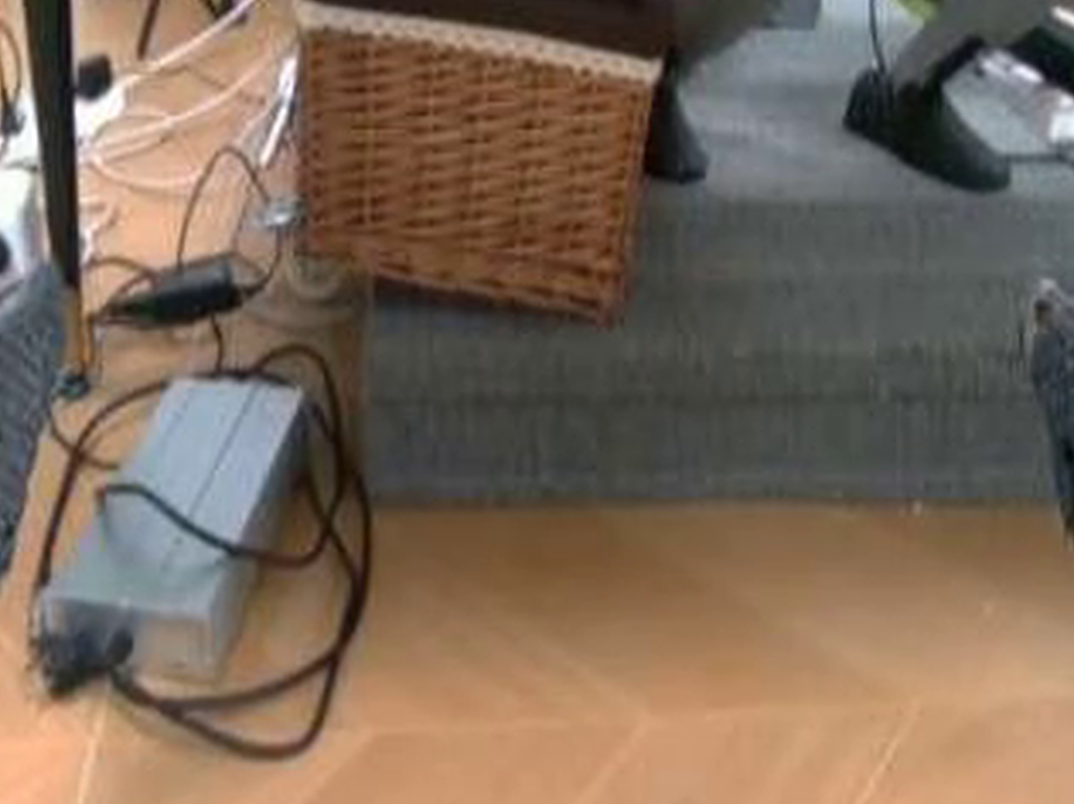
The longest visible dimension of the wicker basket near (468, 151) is 28.5cm.
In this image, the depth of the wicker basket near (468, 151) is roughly 91.5cm.
